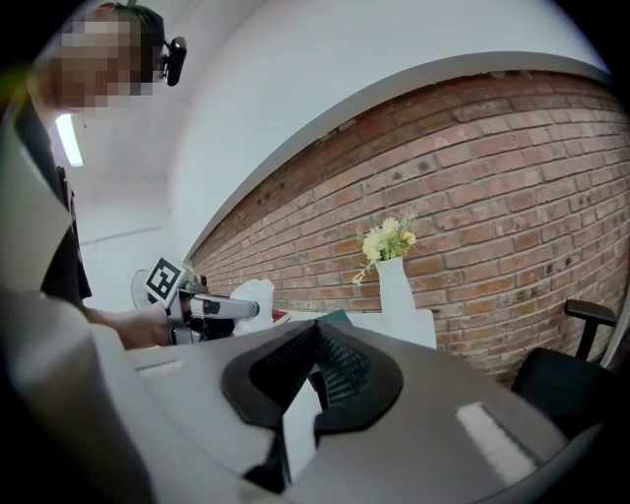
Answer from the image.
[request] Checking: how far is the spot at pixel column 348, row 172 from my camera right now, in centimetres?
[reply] Roughly 48.0 cm from the viewpoint.
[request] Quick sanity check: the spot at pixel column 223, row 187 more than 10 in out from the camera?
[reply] yes
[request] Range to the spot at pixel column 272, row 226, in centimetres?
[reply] Maybe 74.4 cm.
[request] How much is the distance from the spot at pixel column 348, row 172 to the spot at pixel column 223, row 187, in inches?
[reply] 25.6 in or so.
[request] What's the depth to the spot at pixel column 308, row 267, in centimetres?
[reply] Estimated at 67.0 cm.
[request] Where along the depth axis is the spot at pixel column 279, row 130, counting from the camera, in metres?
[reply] That's 0.427 m.
